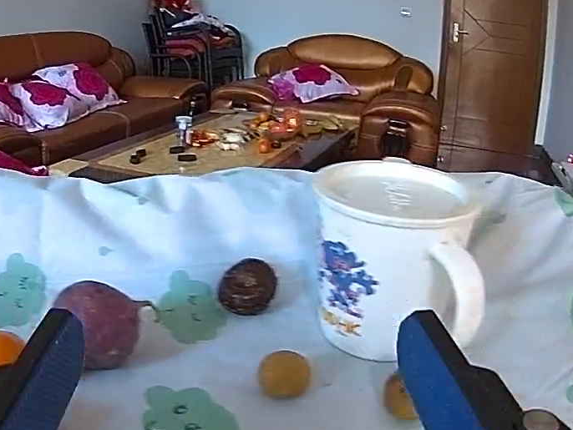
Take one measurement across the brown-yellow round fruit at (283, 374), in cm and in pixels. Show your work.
True size ≈ 2.7 cm
Edges: (257, 374), (311, 374)
Apparent size = 311 − 257 = 54 px
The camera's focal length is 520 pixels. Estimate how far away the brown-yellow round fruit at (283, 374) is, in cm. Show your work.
Depth = focal length × true size / apparent size = 520 × 2.7 / 54 = 26.0 cm
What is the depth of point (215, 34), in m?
4.16
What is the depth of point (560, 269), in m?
0.30
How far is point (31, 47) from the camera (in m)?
2.99
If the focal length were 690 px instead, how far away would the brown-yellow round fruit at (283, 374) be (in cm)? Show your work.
Depth = focal length × true size / apparent size = 690 × 2.7 / 54 = 34.5 cm
